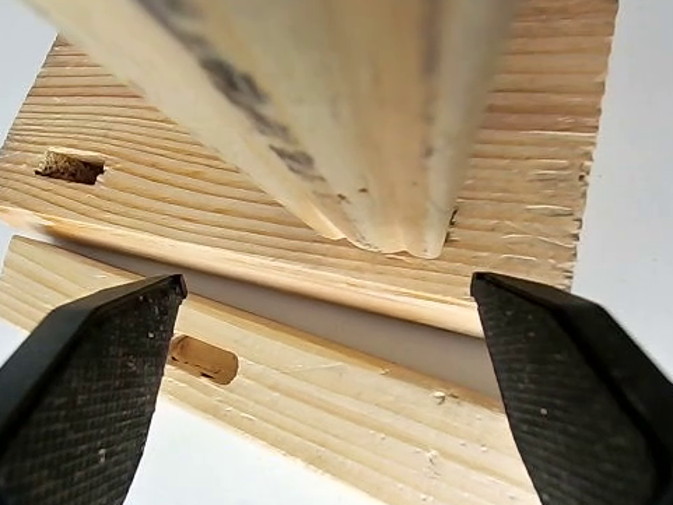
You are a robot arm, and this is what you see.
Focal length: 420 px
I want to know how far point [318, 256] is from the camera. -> Point [318, 256] is at a depth of 12.7 centimetres.
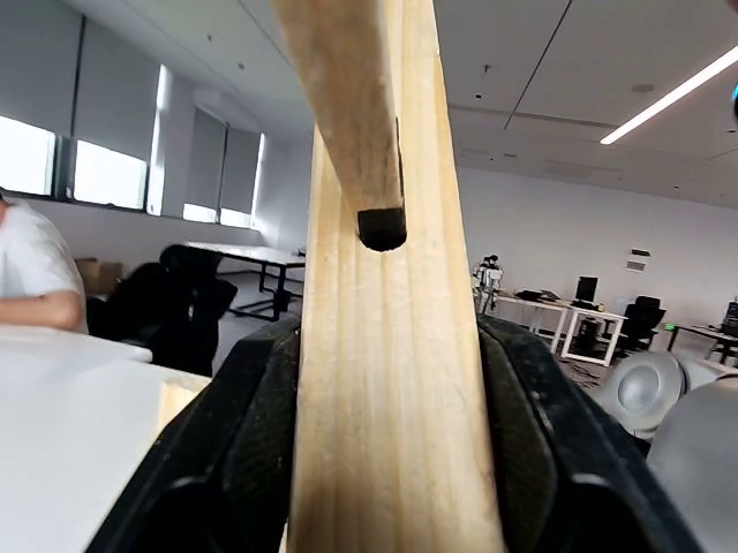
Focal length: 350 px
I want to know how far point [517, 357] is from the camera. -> Point [517, 357] is at a depth of 6.7 centimetres.
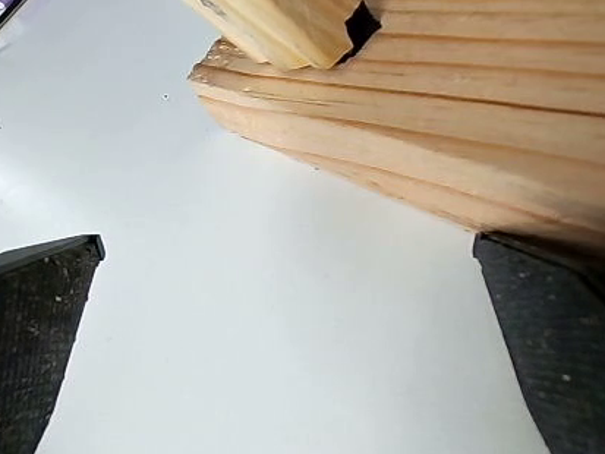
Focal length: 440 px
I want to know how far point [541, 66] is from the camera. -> Point [541, 66] is at a depth of 8.6 centimetres.
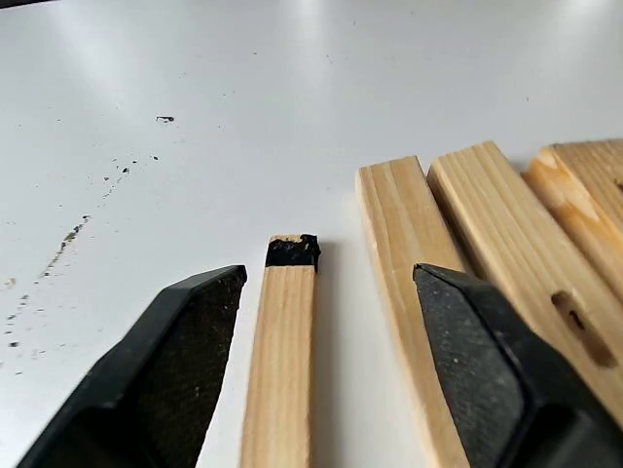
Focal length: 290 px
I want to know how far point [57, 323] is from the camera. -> Point [57, 323] is at a depth of 14.4 centimetres.
